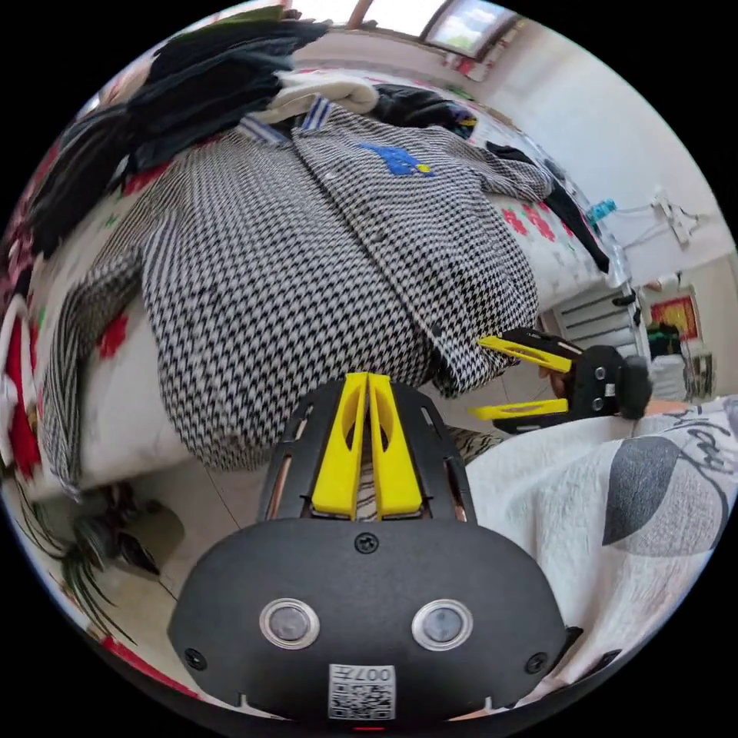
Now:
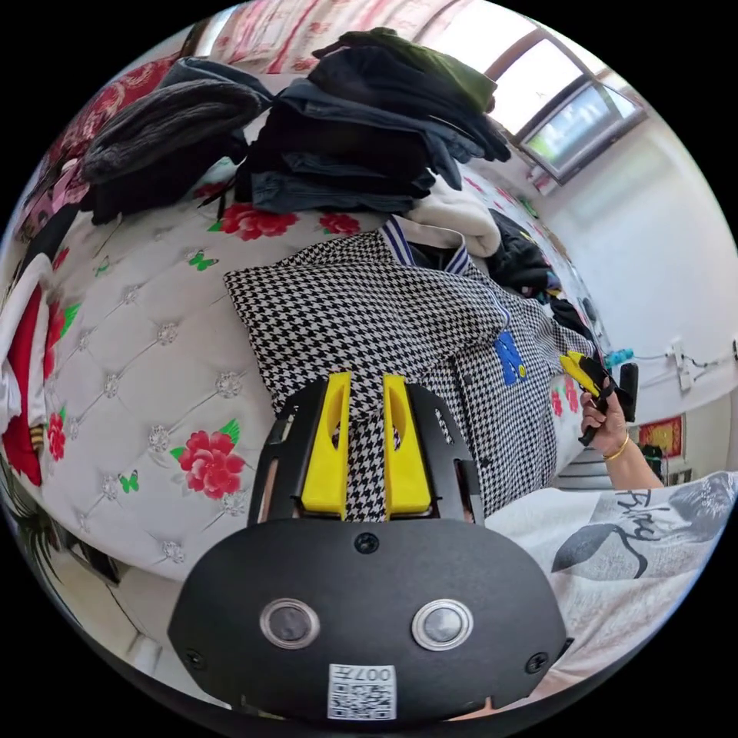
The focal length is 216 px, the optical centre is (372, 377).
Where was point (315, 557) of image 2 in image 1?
on the gripper
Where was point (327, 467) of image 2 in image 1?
moved
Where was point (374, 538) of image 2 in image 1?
on the gripper
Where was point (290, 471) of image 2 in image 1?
on the gripper
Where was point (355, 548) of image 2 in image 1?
on the gripper
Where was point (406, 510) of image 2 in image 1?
on the gripper
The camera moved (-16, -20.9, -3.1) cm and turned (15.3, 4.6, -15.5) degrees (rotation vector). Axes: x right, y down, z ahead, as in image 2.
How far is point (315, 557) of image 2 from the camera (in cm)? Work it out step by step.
Match in image 1: it moves with the camera, so can't triangulate
Depth by eye ≈ 4.2 cm
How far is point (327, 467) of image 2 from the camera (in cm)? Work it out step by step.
Match in image 1: it moved, so can't triangulate
Depth by eye ≈ 7.2 cm
